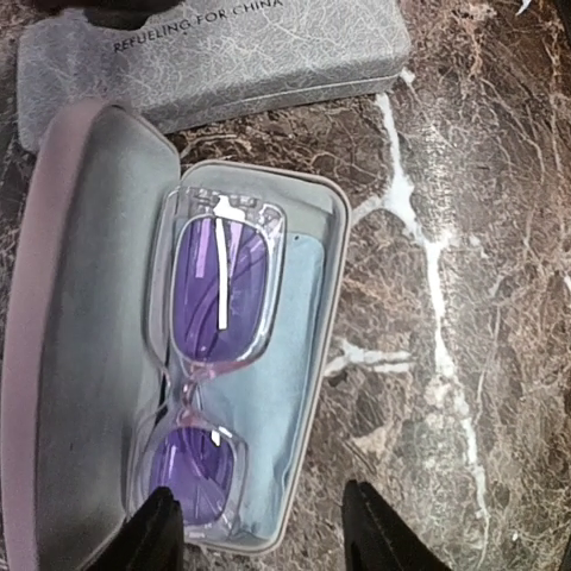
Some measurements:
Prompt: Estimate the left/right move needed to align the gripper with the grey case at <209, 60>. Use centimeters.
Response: left by 1.9 centimeters

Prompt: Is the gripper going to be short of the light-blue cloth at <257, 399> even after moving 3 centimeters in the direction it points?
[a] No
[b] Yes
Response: b

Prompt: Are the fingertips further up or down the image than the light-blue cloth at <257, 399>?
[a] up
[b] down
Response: b

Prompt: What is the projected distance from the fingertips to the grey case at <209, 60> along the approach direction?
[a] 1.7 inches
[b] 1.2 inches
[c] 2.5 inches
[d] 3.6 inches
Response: d

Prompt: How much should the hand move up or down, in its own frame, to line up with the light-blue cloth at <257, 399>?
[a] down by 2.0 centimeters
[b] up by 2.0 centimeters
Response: a

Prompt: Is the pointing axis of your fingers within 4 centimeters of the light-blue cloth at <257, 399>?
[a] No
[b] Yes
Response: b

